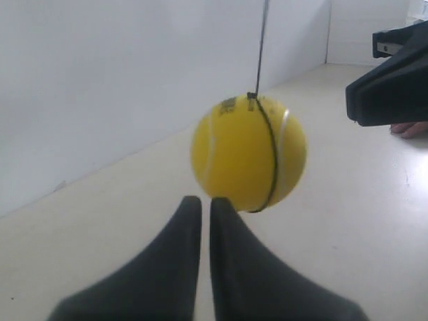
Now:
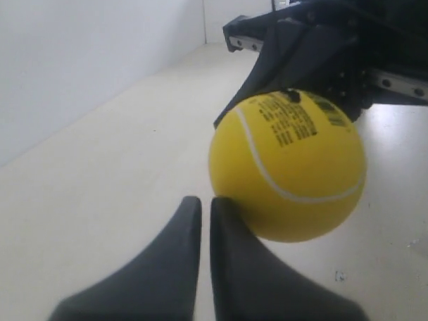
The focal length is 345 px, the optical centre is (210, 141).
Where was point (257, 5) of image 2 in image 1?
[389, 28]
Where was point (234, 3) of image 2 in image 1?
[363, 25]
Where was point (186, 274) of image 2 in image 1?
on the gripper
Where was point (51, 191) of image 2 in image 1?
[171, 180]
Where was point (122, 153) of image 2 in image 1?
hidden
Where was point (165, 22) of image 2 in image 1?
[289, 39]
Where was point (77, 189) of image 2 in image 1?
[193, 183]
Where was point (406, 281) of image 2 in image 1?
out of view
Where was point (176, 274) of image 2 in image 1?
on the gripper
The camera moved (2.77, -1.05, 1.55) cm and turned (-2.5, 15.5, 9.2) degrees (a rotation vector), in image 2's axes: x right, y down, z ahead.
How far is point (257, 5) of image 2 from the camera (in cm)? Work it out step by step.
In image 1: (389, 28)
Lens distortion: small
With the camera's turn undone = (389, 28) rotated by (2.5, -15.5, -9.2) degrees = (266, 4)
Parallax in x = 266 - 257 = 9 px, too small to triangulate
Depth by eye ≈ 111.7 cm
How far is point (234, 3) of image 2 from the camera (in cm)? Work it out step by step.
In image 1: (363, 25)
Lens distortion: small
With the camera's turn undone = (363, 25) rotated by (2.5, -15.5, -9.2) degrees = (243, 2)
Parallax in x = 243 - 234 = 9 px, too small to triangulate
Depth by eye ≈ 112.7 cm
